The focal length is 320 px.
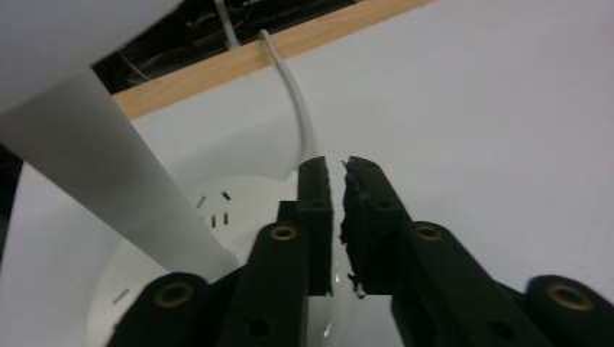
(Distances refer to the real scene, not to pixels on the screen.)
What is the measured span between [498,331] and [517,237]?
0.444ft

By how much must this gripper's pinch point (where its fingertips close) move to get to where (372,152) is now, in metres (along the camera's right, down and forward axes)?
(0.034, -0.022, 0.097)

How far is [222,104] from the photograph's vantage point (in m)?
0.268

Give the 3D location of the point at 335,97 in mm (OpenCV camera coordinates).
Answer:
(23, -62, 253)

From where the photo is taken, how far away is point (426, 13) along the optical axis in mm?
316

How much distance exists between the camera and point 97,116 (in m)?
0.071

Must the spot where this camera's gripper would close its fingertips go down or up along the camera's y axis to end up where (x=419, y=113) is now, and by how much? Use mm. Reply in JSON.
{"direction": "up", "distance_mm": 51}

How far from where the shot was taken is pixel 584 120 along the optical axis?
20.0cm

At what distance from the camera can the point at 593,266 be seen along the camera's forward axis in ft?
0.475

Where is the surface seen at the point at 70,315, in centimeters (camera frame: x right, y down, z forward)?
(-12.9, 7.7, 16.9)

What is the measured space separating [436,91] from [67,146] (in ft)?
0.770

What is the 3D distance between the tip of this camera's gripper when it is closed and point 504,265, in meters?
0.101

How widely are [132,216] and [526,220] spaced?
0.596ft

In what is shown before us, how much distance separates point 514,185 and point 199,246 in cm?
17.2

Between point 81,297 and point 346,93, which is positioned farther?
point 346,93

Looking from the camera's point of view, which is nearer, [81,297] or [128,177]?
[128,177]

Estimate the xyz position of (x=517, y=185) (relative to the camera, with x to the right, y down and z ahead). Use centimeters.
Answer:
(12.0, 0.7, 17.8)

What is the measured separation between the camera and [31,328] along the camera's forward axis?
0.169 metres

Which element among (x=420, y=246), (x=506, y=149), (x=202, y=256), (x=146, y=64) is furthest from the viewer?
(x=146, y=64)

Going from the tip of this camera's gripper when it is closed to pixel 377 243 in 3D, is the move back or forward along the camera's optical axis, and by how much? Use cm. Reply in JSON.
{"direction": "back", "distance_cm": 3.5}

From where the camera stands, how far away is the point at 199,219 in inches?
4.53

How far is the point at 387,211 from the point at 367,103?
0.591 ft

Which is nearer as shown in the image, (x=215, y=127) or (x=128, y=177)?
(x=128, y=177)

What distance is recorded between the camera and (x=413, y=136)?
21.3cm

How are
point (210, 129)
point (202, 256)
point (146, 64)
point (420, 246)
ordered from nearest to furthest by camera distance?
1. point (420, 246)
2. point (202, 256)
3. point (210, 129)
4. point (146, 64)

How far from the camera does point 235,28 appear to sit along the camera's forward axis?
1.676 meters

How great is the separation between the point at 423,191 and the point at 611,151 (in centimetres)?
11.2
